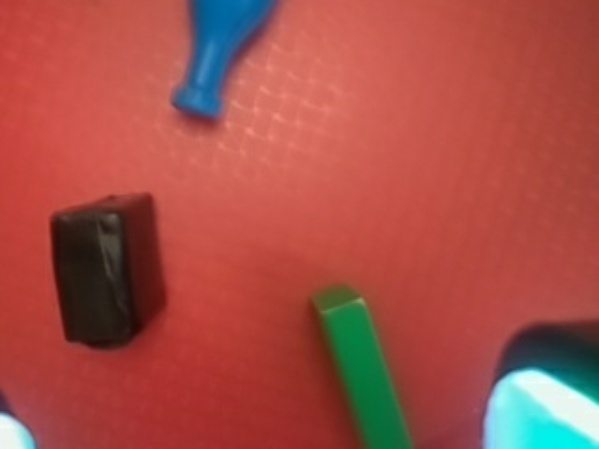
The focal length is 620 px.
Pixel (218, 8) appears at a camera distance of 20.4 cm.
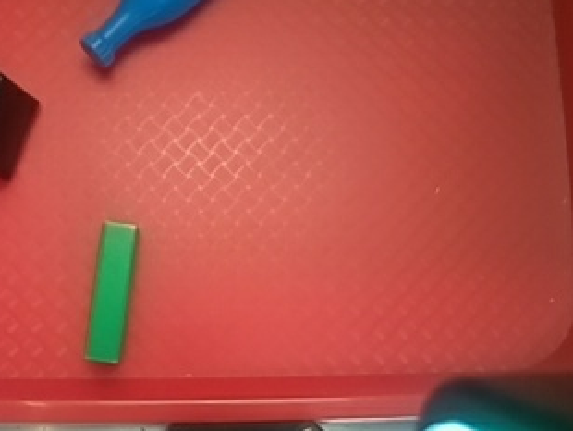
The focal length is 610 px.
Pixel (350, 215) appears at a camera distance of 30.7 cm.
